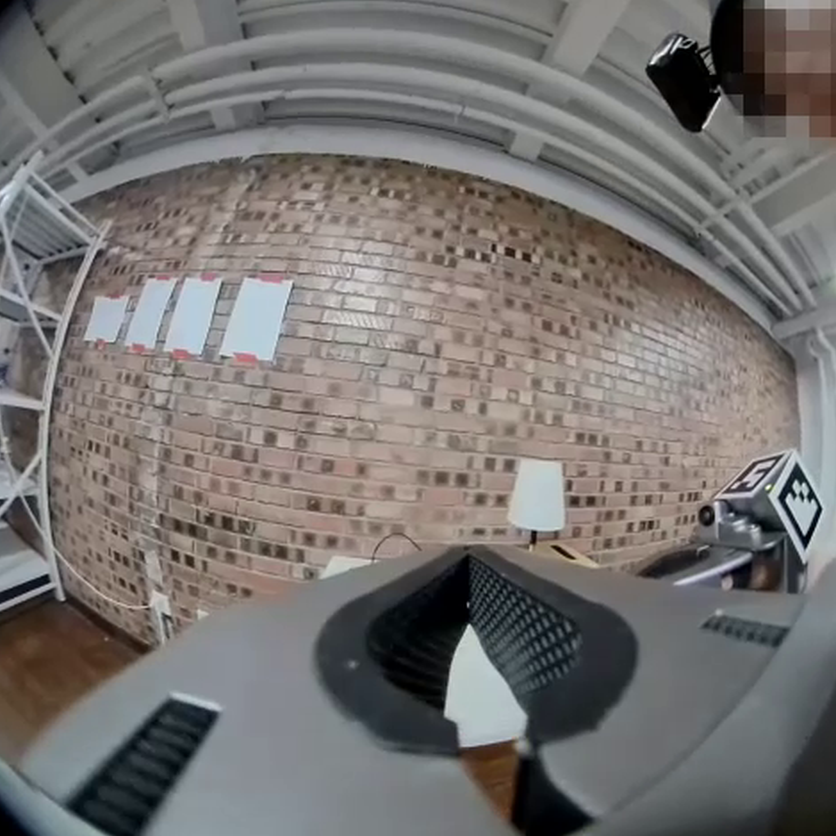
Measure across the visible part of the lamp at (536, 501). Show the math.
Actual span ≈ 17.8 cm
Opposite edges: (536, 460), (536, 530)
Apparent span = 530 − 460 = 70 px
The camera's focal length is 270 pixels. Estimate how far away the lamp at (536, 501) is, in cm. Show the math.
Distance from the camera = focal length × actual span / apparent span = 270 × 17.8 / 70 = 68.7 cm
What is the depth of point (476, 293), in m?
0.93
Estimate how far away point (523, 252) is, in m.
0.99
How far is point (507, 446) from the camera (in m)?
0.90
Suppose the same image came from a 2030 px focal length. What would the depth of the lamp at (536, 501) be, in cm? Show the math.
Distance from the camera = focal length × actual span / apparent span = 2030 × 17.8 / 70 = 516.2 cm
